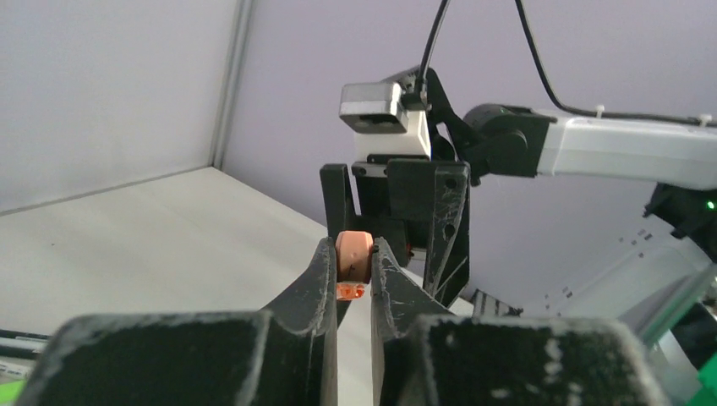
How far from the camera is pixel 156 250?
22.77 inches

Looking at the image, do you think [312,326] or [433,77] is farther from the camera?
[433,77]

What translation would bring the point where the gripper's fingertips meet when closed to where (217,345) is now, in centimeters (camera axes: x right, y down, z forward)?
(-1.1, -0.5, -11.7)

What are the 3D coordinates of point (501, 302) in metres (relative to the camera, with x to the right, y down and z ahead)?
(0.308, 0.214, 0.788)

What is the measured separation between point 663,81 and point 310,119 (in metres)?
0.658

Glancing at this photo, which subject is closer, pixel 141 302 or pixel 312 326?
pixel 312 326

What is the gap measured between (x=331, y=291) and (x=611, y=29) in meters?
0.721

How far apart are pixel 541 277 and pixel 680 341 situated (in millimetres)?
285

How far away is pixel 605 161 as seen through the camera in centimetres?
33.6

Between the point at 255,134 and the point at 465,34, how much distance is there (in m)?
0.530

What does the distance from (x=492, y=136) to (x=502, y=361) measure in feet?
1.043

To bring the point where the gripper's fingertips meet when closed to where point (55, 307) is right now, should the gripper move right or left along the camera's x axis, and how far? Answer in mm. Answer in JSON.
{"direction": "left", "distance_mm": 366}

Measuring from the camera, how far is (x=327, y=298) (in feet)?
0.290

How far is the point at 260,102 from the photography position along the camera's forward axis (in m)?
0.874

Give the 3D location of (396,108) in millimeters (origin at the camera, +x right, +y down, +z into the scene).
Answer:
(23, -63, 238)

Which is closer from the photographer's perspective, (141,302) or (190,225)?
(141,302)

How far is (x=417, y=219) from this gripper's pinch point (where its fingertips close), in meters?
0.143

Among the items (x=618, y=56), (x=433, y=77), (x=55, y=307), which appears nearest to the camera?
(x=433, y=77)

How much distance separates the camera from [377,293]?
0.093m

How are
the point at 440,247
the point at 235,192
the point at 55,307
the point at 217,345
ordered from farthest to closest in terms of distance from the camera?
the point at 235,192 > the point at 55,307 > the point at 440,247 > the point at 217,345

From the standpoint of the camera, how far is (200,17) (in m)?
0.733

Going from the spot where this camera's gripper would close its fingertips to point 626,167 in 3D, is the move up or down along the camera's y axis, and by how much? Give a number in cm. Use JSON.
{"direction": "up", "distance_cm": 5.3}

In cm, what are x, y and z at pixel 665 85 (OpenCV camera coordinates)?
(49.5, -19.2, 58.3)

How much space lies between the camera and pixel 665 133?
0.328m

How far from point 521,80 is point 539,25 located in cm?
9.3

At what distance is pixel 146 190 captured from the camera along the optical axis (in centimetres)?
72.2

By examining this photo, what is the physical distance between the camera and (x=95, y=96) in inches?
23.84
